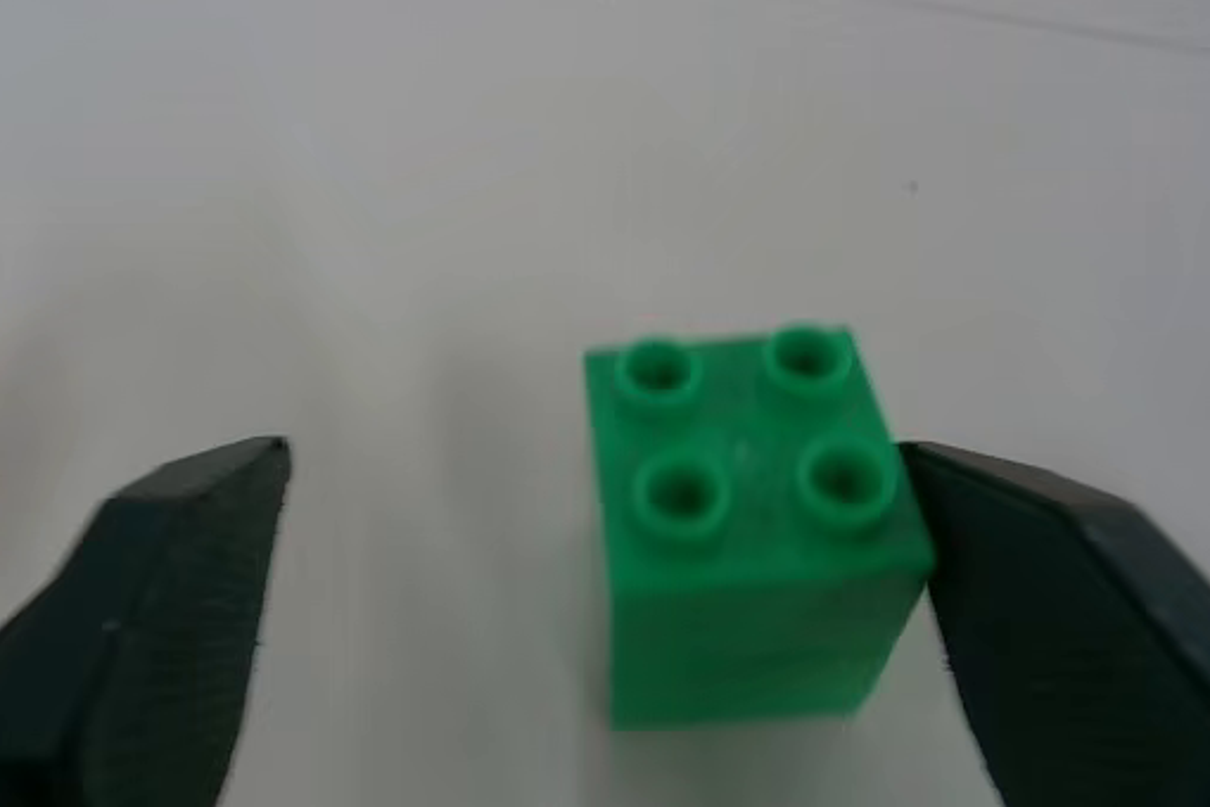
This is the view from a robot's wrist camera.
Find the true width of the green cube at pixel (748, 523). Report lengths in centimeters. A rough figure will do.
3

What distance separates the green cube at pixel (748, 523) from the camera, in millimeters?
93

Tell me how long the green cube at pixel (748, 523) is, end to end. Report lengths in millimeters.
48

